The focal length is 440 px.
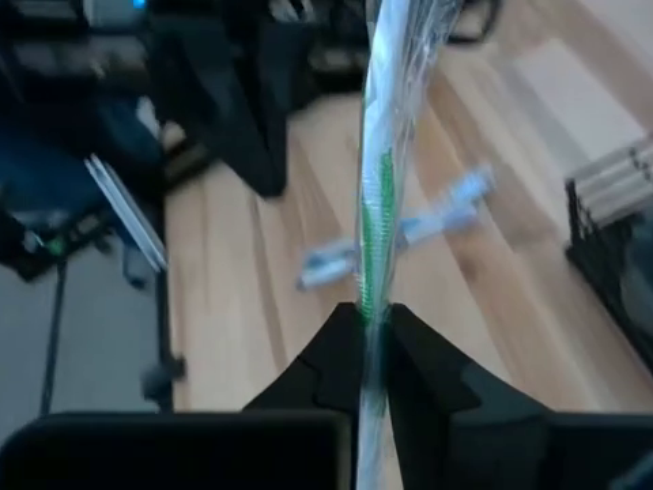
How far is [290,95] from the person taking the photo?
0.20m

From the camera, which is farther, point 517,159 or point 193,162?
point 193,162

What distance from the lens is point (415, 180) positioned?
1.402 feet

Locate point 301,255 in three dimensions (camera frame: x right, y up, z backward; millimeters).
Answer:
(-26, -11, -456)

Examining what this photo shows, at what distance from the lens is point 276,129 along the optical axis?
0.19 meters

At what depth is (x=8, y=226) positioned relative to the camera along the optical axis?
2.077 feet

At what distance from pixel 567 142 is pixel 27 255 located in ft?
2.34

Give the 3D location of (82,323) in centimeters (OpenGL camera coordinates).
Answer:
(-107.8, -34.6, -194.3)

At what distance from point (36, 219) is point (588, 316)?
74.1cm

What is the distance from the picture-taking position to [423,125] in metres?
0.45

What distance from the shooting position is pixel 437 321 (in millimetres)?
360

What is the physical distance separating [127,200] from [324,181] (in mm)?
256

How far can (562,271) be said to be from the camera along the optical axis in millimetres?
329

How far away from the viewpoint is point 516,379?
1.030 ft

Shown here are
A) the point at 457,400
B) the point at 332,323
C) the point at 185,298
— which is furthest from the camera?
the point at 185,298

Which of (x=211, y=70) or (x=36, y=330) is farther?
(x=36, y=330)

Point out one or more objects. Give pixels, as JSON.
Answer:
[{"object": "clear wrapper", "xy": [376, 191]}]

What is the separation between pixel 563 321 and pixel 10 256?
713 mm
